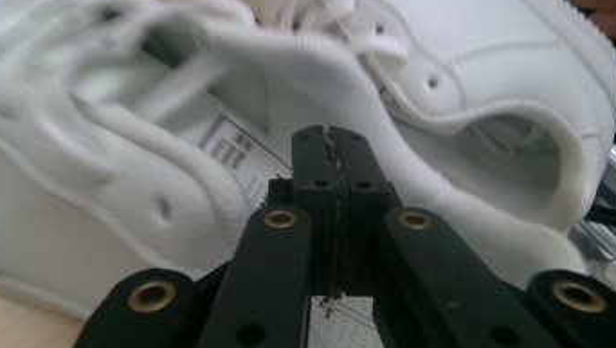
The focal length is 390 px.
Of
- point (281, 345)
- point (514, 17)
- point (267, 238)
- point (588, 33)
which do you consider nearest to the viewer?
point (281, 345)

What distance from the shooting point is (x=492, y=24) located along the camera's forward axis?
0.539ft

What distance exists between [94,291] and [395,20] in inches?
5.98

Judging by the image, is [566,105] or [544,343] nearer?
[544,343]

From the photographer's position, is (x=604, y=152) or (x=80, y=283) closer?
(x=80, y=283)

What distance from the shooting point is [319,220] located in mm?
87

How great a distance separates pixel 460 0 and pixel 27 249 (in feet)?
0.64

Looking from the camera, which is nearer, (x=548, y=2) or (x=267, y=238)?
(x=267, y=238)

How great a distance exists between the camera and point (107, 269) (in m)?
0.13

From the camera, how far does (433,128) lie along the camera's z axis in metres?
0.17

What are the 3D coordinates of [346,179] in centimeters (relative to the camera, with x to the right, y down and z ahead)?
(0.9, 0.1, 9.0)

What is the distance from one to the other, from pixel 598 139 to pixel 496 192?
0.221ft

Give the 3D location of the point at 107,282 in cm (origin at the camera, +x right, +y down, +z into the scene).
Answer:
(-6.9, 3.7, 13.2)

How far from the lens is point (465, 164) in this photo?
24.1 cm

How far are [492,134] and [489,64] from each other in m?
0.09

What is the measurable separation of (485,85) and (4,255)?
0.19 meters

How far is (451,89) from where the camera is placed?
0.515 ft

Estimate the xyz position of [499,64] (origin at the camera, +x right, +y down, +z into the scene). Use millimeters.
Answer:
(79, -45, 160)

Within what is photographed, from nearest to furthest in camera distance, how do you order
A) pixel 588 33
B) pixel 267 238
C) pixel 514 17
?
pixel 267 238, pixel 514 17, pixel 588 33

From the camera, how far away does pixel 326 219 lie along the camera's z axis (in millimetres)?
86

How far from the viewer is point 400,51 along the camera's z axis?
158mm

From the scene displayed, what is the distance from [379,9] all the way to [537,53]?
72 mm

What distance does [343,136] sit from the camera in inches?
4.55
